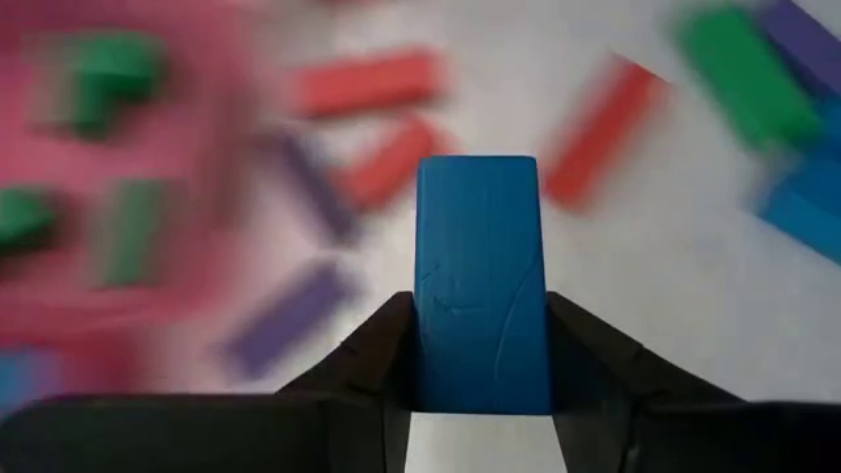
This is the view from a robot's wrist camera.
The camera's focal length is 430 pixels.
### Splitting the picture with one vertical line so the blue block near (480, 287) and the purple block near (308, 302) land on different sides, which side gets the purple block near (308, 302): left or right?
left

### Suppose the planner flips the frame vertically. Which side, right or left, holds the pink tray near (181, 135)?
left

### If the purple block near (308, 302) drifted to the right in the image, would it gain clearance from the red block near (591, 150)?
no

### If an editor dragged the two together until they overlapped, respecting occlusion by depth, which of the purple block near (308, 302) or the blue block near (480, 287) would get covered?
the purple block

